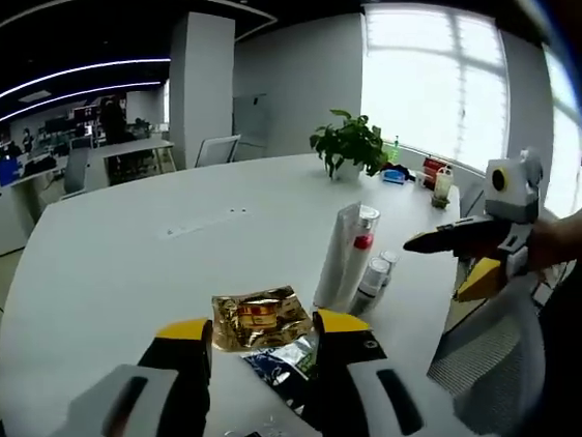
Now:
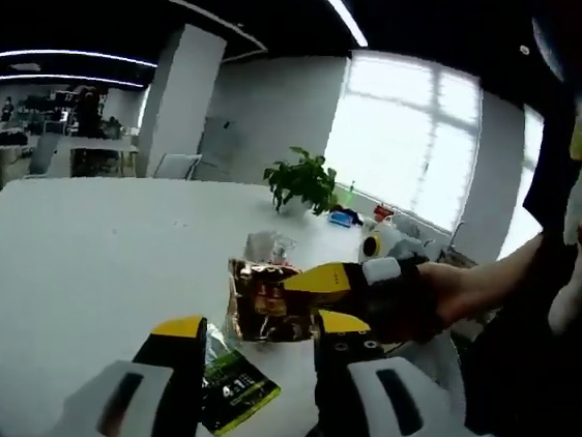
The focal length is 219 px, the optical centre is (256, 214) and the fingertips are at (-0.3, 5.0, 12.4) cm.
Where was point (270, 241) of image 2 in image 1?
[358, 215]
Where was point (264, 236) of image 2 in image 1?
[353, 211]
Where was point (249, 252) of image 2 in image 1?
[339, 229]
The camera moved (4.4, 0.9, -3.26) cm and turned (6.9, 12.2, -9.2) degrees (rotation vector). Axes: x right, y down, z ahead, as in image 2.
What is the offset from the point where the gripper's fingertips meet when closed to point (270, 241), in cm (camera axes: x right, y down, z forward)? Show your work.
In image 1: (358, 215)
Lens distortion: too large to triangulate
Depth by eye ≈ 29.4 cm
Right of the camera = (x − centre x) × depth / focal length = (270 − 256) × 29.4 / 219 = 1.9 cm
Down from the camera = (y − centre y) × depth / focal length = (241 − 214) × 29.4 / 219 = 3.6 cm
Offset = (right, down, depth) − fingertips = (1.9, 3.6, 29.4) − (-0.3, 5.0, 12.4) = (2.2, -1.4, 17.0) cm
Between the fingers? no
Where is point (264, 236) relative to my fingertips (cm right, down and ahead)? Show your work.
In image 1: (353, 211)
Lens distortion: too large to triangulate
Depth by eye ≈ 28.0 cm
Right of the camera = (x − centre x) × depth / focal length = (264 − 256) × 28.0 / 219 = 1.0 cm
Down from the camera = (y − centre y) × depth / focal length = (236 − 214) × 28.0 / 219 = 2.8 cm
Offset = (right, down, depth) − fingertips = (1.0, 2.8, 28.0) − (-0.3, 5.0, 12.4) = (1.3, -2.2, 15.6) cm
Between the fingers? no
